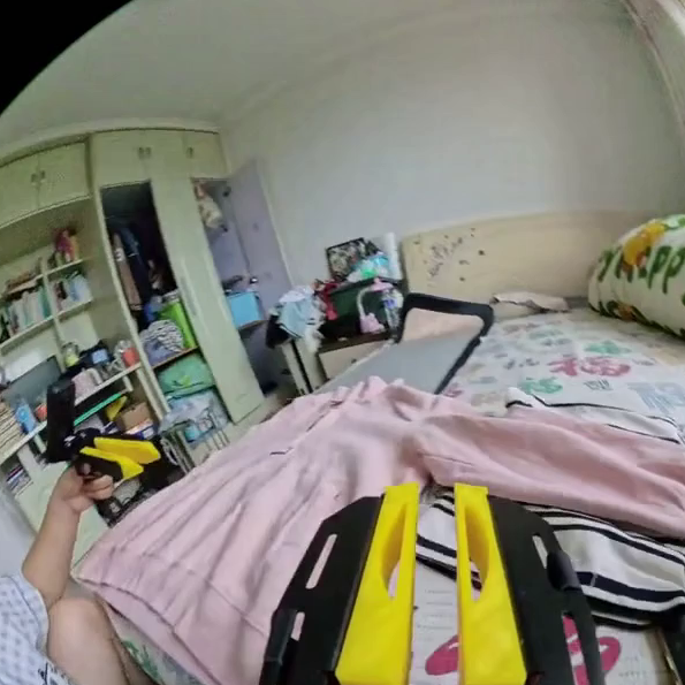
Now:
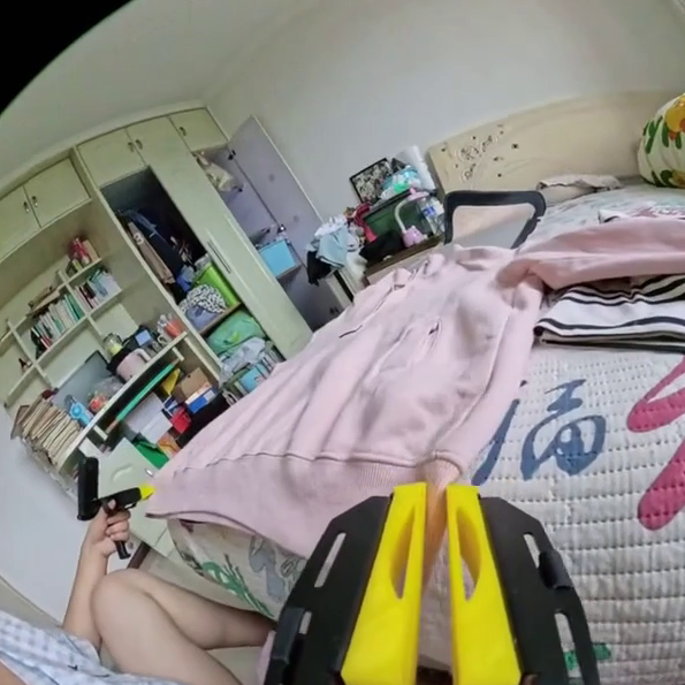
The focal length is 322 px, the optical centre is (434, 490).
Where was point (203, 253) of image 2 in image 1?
[173, 288]
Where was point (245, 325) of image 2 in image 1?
[197, 370]
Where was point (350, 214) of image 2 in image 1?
[317, 287]
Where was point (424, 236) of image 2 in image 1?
[380, 326]
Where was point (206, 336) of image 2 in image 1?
[158, 372]
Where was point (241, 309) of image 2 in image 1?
[196, 353]
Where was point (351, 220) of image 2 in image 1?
[317, 293]
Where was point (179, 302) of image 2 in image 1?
[140, 331]
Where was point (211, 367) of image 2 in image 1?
[155, 406]
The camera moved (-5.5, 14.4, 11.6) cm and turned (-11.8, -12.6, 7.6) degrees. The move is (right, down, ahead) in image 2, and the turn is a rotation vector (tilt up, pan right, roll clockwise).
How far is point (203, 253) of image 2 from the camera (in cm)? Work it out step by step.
In image 1: (173, 288)
Lens distortion: too large to triangulate
Estimated depth ≈ 179.2 cm
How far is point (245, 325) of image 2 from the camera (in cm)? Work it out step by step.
In image 1: (197, 370)
Lens distortion: too large to triangulate
Estimated depth ≈ 219.7 cm
